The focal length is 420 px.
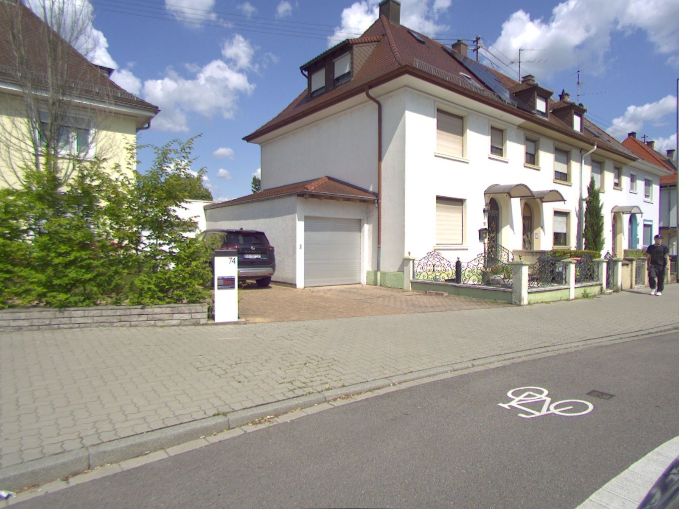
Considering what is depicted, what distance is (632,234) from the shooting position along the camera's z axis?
966 inches

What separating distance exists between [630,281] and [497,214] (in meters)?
4.93

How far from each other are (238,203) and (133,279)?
9.21 metres

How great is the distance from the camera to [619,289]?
42.2 ft

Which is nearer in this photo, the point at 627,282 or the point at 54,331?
the point at 54,331

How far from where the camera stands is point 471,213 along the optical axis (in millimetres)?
14871

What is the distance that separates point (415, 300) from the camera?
1019cm

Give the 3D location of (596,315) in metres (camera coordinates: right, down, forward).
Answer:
(5.42, 1.24, 8.73)

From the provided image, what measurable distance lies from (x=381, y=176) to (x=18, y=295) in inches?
387

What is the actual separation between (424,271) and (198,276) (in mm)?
7912

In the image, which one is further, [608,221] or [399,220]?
[608,221]

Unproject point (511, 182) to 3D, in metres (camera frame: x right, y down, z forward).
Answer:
(6.77, -2.73, 16.37)

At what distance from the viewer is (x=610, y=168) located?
22.4 metres

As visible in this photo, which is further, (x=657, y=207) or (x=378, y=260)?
(x=657, y=207)

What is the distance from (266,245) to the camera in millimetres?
12121

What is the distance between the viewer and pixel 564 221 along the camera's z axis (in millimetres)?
19562

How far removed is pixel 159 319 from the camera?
6692mm

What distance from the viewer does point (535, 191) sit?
681 inches

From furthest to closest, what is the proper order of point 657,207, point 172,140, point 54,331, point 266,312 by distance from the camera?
point 657,207 → point 266,312 → point 172,140 → point 54,331

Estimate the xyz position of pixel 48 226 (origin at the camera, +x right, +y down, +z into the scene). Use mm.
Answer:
(-4276, -402, 6310)

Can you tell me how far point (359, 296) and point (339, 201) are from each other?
377 centimetres

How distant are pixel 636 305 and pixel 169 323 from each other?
10427 millimetres

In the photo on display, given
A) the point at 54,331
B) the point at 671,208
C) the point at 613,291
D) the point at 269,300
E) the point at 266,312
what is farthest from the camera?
the point at 671,208
